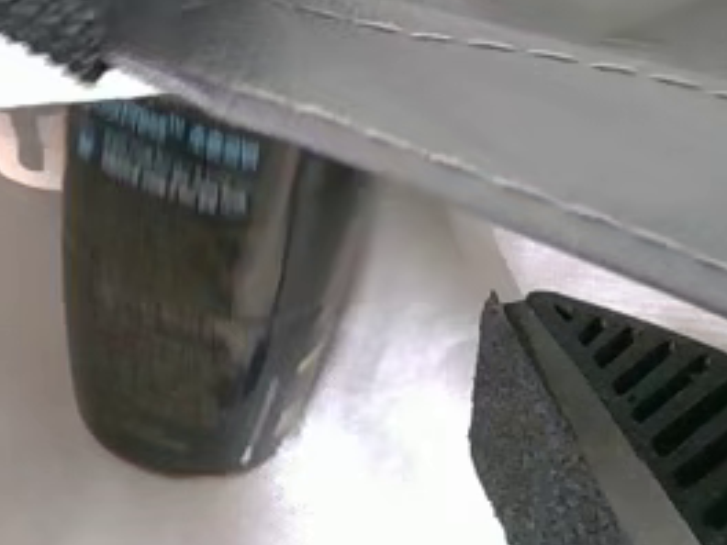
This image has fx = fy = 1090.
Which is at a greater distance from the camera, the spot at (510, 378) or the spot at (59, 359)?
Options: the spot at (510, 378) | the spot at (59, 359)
the spot at (59, 359)
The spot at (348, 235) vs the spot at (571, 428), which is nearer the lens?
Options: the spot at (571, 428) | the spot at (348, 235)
the spot at (571, 428)
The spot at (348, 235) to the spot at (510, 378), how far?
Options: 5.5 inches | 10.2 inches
5.5 inches
